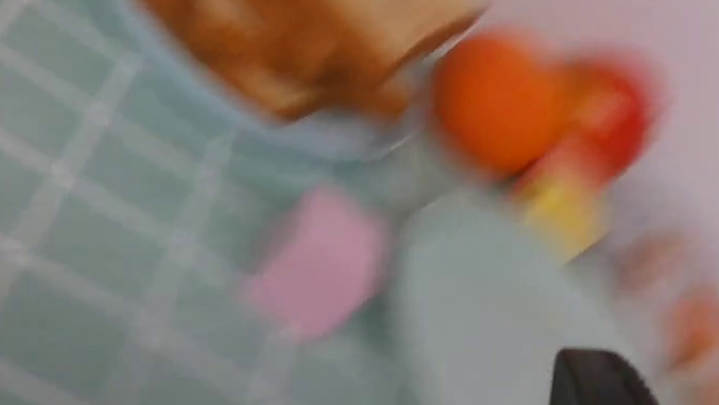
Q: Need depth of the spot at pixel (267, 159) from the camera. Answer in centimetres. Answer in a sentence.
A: The spot at pixel (267, 159) sits 38 centimetres from the camera.
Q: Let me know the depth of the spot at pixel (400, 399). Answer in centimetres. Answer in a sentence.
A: The spot at pixel (400, 399) appears at a camera distance of 34 centimetres.
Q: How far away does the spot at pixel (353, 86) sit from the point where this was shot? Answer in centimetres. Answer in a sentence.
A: Relative to the camera, the spot at pixel (353, 86) sits at a depth of 40 centimetres.
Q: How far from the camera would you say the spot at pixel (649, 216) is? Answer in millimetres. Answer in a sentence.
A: Seen from the camera, the spot at pixel (649, 216) lies at a depth of 577 millimetres.
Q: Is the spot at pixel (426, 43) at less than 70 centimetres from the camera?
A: yes
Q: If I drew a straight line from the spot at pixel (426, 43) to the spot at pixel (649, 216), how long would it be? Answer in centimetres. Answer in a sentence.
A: A string stretched from the spot at pixel (426, 43) to the spot at pixel (649, 216) would measure 23 centimetres.
